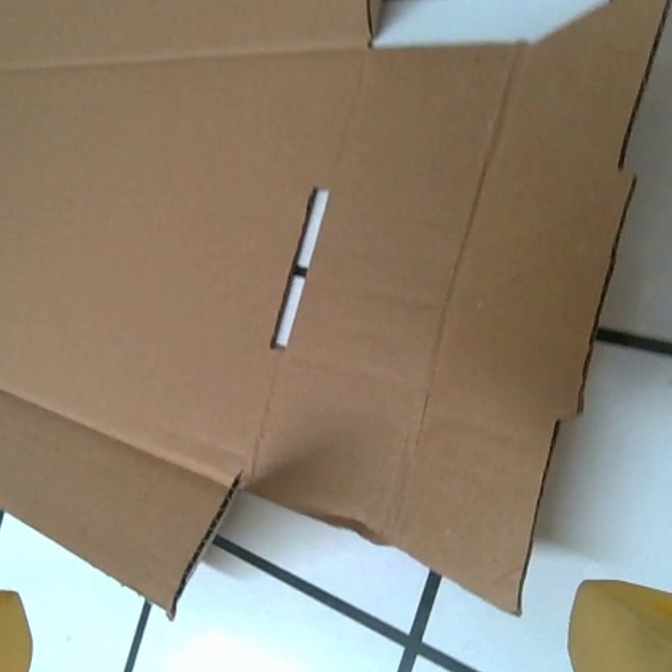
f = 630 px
Distance from the fingertips to the cardboard seen at (65,237): 248 mm.
